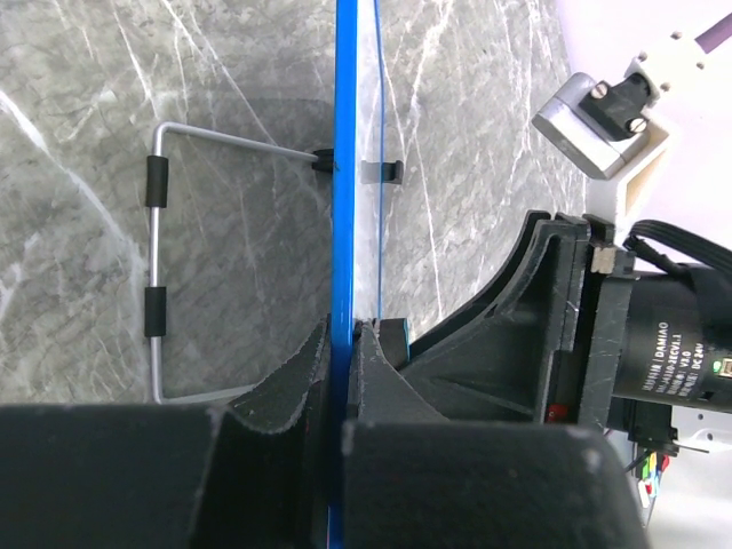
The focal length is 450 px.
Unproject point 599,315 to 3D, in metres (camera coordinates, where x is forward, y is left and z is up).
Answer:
(0.166, -0.088, -0.014)

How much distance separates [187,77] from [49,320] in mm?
147

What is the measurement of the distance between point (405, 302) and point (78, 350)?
0.241m

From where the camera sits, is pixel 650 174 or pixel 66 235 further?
pixel 66 235

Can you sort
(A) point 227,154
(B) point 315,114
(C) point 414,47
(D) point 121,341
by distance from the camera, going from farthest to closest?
(C) point 414,47 > (B) point 315,114 > (A) point 227,154 > (D) point 121,341

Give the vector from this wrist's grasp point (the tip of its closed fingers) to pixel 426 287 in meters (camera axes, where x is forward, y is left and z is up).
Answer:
(0.253, -0.061, 0.009)

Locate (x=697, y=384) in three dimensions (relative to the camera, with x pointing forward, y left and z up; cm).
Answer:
(17.3, -13.0, -4.2)

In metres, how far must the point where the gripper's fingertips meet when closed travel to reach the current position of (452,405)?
0.078

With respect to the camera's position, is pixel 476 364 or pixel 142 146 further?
pixel 142 146

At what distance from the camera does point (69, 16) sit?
210mm

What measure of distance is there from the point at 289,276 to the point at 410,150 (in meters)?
0.163

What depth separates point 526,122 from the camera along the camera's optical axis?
0.536 meters

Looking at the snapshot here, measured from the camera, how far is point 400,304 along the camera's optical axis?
37.8cm

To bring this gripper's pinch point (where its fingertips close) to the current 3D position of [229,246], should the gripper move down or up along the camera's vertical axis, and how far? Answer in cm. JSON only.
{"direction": "up", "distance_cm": 3.6}

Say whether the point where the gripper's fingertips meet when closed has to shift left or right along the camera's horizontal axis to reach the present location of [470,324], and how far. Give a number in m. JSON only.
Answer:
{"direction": "right", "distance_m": 0.052}

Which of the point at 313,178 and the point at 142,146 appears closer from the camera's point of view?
the point at 142,146

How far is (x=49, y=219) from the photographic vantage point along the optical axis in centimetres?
20.6

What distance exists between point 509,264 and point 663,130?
0.084m

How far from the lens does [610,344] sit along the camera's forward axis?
167mm

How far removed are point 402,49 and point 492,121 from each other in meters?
0.150

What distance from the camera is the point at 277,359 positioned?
0.294 metres

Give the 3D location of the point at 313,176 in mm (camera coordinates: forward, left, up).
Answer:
(313, 35, 70)

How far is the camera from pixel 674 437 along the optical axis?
0.538m

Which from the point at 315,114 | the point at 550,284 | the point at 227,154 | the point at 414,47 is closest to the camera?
the point at 550,284

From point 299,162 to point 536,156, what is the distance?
0.368 meters

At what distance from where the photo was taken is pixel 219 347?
10.45 inches

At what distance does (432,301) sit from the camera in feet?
1.343
